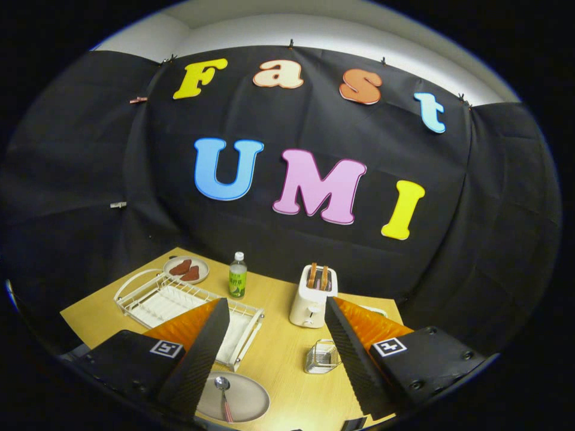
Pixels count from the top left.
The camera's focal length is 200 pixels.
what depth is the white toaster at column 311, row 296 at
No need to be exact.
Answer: About 51 cm from the camera.
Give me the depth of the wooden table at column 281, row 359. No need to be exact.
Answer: About 39 cm from the camera.
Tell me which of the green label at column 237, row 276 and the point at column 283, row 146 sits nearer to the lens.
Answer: Going with the green label at column 237, row 276.
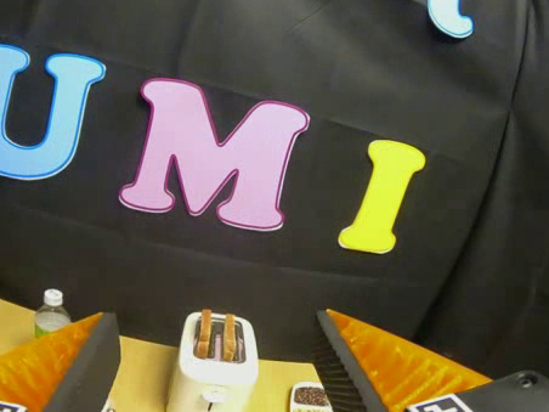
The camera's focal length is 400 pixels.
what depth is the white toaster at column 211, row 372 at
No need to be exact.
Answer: About 53 cm from the camera.
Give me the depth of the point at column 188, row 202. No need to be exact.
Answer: About 80 cm from the camera.
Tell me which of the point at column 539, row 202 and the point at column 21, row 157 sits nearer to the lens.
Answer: Going with the point at column 21, row 157.
